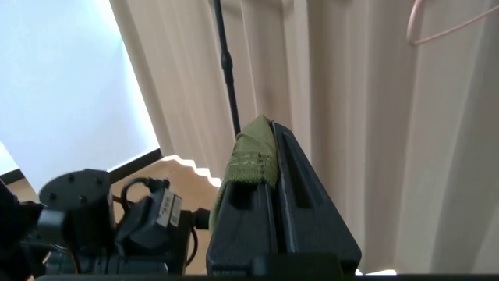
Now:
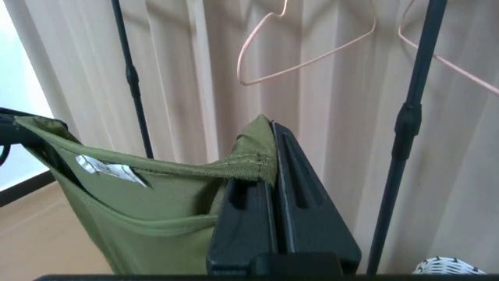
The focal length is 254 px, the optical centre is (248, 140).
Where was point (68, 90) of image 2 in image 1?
[162, 83]
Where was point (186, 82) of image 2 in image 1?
[280, 67]
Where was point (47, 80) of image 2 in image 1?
[145, 74]
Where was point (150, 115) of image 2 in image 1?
[238, 103]
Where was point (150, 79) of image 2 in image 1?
[240, 67]
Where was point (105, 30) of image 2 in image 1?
[201, 19]
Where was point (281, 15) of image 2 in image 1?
out of view
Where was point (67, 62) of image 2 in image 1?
[163, 56]
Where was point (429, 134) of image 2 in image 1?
out of view
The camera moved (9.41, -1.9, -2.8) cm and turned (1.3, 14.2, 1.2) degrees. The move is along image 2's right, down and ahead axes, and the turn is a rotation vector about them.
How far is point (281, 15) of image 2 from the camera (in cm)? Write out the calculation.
In image 1: out of view, so can't triangulate
Estimated depth ≈ 54.6 cm
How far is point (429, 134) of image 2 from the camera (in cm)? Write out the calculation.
In image 1: out of view, so can't triangulate
Estimated depth ≈ 56.1 cm
